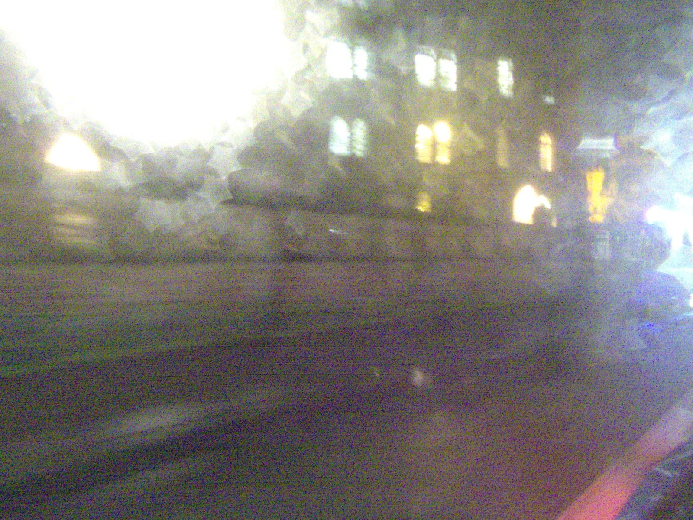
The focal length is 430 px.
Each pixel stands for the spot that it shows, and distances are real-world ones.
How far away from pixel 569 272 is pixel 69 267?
1515 cm

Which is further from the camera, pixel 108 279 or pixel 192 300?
pixel 192 300

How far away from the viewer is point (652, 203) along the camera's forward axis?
39.4 m

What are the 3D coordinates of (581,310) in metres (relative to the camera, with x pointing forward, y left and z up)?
(11.03, -5.81, -1.21)

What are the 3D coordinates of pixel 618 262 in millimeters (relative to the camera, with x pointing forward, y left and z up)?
(26747, -16258, -129)

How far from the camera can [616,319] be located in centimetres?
1061

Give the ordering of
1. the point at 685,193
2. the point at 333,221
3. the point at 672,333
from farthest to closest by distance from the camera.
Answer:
the point at 685,193 → the point at 672,333 → the point at 333,221

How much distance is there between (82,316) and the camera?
5.04 m

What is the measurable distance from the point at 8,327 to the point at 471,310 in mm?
8846

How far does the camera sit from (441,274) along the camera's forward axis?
33.3ft

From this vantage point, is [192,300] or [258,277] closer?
[192,300]

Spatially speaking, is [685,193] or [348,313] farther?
[685,193]

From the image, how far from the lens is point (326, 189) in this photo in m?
20.9

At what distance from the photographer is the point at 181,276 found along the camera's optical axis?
19.5ft

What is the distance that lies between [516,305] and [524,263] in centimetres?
208

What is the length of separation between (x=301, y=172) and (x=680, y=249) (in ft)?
142

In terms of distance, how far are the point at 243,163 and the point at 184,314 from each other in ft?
51.2

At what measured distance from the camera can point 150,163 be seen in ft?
62.5

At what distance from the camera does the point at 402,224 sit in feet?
29.8

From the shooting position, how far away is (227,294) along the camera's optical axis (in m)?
6.35

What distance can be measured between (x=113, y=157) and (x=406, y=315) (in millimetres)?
15938

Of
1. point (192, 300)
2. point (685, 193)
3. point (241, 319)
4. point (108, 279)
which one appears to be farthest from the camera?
point (685, 193)

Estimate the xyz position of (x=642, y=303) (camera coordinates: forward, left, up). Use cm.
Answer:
(1322, -869, -121)
